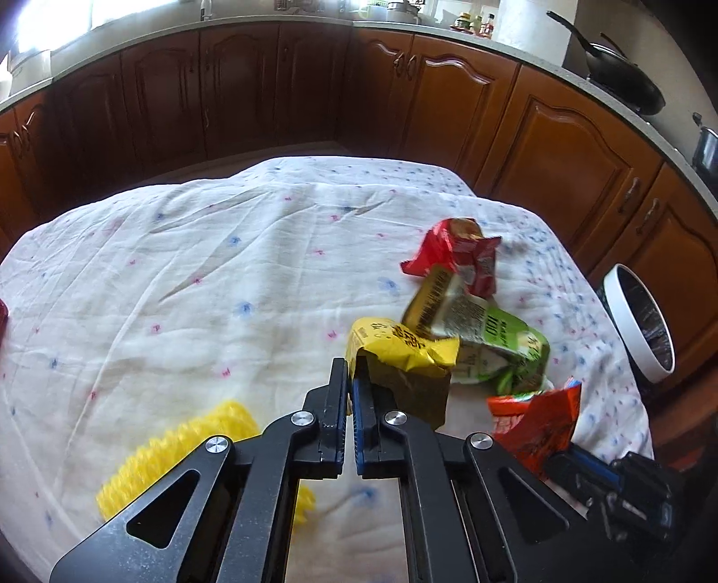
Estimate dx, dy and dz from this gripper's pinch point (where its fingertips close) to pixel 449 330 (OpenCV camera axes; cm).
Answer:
(6.4, -1.3, 2.9)

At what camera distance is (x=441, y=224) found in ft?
0.653

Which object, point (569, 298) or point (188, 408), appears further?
point (569, 298)

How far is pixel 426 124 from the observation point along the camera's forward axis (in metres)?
0.815

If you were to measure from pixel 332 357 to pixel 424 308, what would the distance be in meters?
0.063

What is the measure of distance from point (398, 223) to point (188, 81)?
1175mm

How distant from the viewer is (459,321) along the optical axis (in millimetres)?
165

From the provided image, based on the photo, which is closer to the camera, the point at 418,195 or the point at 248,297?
the point at 248,297

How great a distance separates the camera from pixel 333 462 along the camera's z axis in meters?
0.066

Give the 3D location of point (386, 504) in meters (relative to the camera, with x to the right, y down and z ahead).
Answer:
(0.022, 0.112, 0.115)

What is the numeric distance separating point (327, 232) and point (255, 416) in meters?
0.158

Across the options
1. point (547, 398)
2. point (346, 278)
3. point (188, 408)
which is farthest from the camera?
point (346, 278)

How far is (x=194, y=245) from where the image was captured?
0.206 meters

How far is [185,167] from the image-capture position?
104.1cm

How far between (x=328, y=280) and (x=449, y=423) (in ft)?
0.422

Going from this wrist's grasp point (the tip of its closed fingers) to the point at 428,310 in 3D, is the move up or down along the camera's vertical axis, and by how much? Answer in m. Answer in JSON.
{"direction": "up", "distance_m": 0.025}

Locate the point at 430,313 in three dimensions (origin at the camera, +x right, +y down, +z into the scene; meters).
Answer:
(0.050, 0.011, 0.159)

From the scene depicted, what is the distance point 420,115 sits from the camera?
81.6 centimetres

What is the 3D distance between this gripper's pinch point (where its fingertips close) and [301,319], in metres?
0.059

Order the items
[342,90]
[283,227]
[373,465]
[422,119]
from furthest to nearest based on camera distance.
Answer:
1. [342,90]
2. [422,119]
3. [283,227]
4. [373,465]

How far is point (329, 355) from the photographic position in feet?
0.546

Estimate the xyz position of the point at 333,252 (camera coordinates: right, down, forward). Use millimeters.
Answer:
(-10, -34, 221)

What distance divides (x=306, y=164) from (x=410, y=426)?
16.86 inches

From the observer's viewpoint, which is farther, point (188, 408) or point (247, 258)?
point (247, 258)

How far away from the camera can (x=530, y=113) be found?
484 millimetres

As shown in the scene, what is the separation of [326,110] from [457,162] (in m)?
0.785

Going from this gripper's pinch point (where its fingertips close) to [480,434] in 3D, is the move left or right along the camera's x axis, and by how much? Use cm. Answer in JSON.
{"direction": "right", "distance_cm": 4.1}
